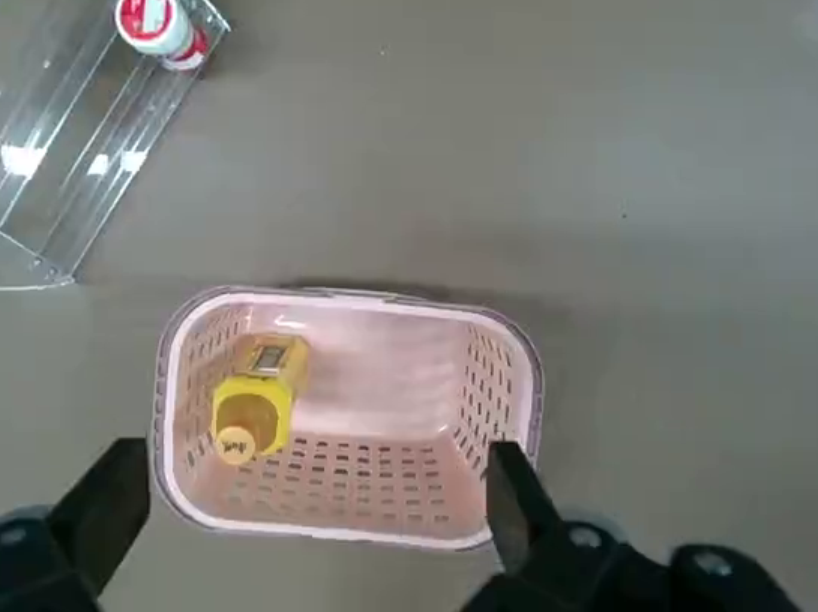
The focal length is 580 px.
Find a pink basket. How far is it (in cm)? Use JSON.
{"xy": [418, 383], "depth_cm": 61.6}
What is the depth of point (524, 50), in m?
0.59
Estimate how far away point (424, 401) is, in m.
0.62
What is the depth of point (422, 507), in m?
0.49
